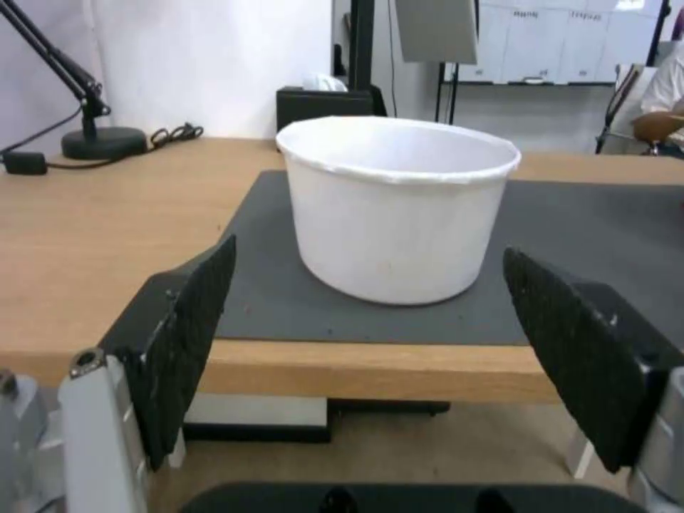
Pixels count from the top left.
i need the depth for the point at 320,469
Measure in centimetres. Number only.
109.3
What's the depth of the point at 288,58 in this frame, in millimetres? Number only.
808
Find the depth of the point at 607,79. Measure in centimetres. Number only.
272.1
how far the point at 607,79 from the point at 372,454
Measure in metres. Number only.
2.992
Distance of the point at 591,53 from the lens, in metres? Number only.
2.665
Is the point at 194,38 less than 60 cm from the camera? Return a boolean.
False
